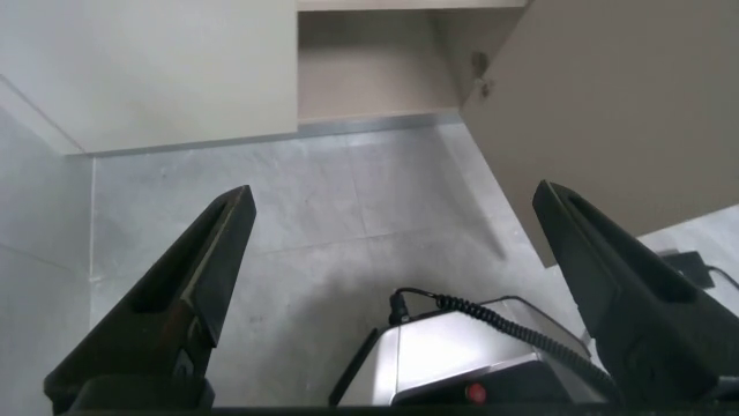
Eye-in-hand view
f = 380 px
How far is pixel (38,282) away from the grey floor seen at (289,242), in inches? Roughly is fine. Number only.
15
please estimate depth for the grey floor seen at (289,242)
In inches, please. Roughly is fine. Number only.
30
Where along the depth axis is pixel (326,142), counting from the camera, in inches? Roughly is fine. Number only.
33
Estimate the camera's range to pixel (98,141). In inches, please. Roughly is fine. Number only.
24
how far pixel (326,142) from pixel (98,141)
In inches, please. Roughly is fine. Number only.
16
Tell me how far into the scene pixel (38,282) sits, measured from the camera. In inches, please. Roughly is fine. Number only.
22
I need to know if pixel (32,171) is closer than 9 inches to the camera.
No
